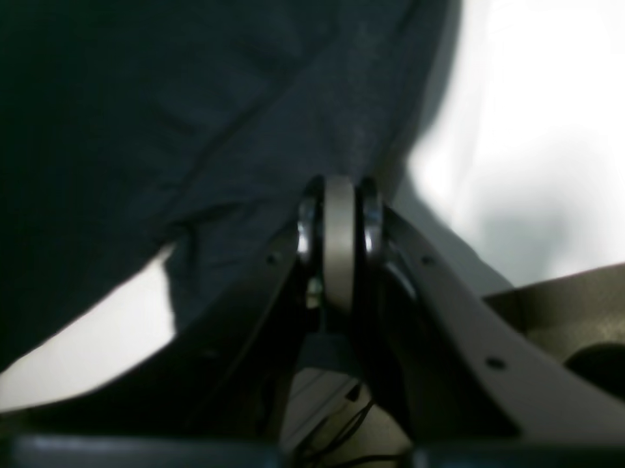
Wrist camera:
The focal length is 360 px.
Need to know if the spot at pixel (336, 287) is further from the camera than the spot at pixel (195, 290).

no

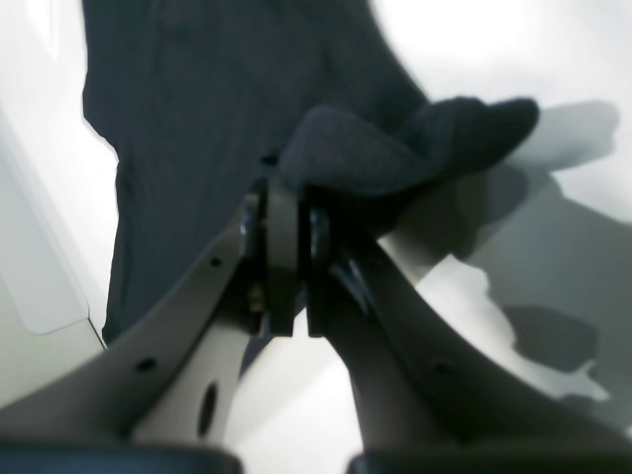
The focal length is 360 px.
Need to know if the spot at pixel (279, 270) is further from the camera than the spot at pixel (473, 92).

no

